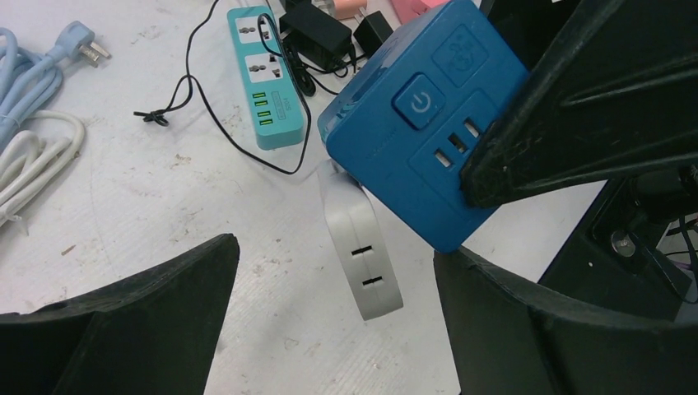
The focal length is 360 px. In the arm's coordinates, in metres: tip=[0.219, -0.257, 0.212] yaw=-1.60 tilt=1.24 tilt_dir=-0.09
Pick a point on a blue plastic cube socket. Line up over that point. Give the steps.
Blue plastic cube socket: pixel (403, 123)
Going straight down, the gripper lands at: (334, 242)
Gap right in the picture ≈ 0.012 m
Gap up in the picture ≈ 0.022 m
Picture right, in the arm's axes = (cos(yaw), sin(yaw)) = (cos(-1.60), sin(-1.60)) = (-0.029, -1.000)
Picture up, in the arm's axes = (-sin(yaw), cos(yaw)) = (1.000, -0.029)
Move = gap right × picture right + gap up × picture up = 0.012 × (-0.029, -1.000) + 0.022 × (1.000, -0.029) = (0.022, -0.013) m
New position = tip + move = (0.219, -0.257) + (0.022, -0.013) = (0.241, -0.270) m
Length of the move = √(0.022² + (-0.013)²) = 0.026 m
Already lined up (within 0.02 m)? 0.026 ≥ 0.02, so no
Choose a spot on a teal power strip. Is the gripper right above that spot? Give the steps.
Teal power strip: pixel (272, 98)
Going straight down, the gripper lands at: (334, 242)
Gap right in the picture ≈ -0.044 m
Gap up in the picture ≈ 0.184 m
Picture right, in the arm's axes = (cos(yaw), sin(yaw)) = (cos(-1.60), sin(-1.60)) = (-0.029, -1.000)
Picture up, in the arm's axes = (-sin(yaw), cos(yaw)) = (1.000, -0.029)
Move = gap right × picture right + gap up × picture up = -0.044 × (-0.029, -1.000) + 0.184 × (1.000, -0.029) = (0.185, 0.039) m
New position = tip + move = (0.219, -0.257) + (0.185, 0.039) = (0.404, -0.218) m
Length of the move = √(0.185² + 0.039²) = 0.189 m
Lined up (within 0.02 m)? 0.189 ≥ 0.02, so no
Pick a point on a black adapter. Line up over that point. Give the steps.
Black adapter: pixel (318, 37)
Going straight down, the gripper lands at: (334, 242)
Gap right in the picture ≈ -0.002 m
Gap up in the picture ≈ 0.263 m
Picture right, in the arm's axes = (cos(yaw), sin(yaw)) = (cos(-1.60), sin(-1.60)) = (-0.029, -1.000)
Picture up, in the arm's axes = (-sin(yaw), cos(yaw)) = (1.000, -0.029)
Move = gap right × picture right + gap up × picture up = -0.002 × (-0.029, -1.000) + 0.263 × (1.000, -0.029) = (0.263, -0.006) m
New position = tip + move = (0.219, -0.257) + (0.263, -0.006) = (0.482, -0.263) m
Length of the move = √(0.263² + (-0.006)²) = 0.263 m
Already lined up (within 0.02 m)? 0.263 ≥ 0.02, so no
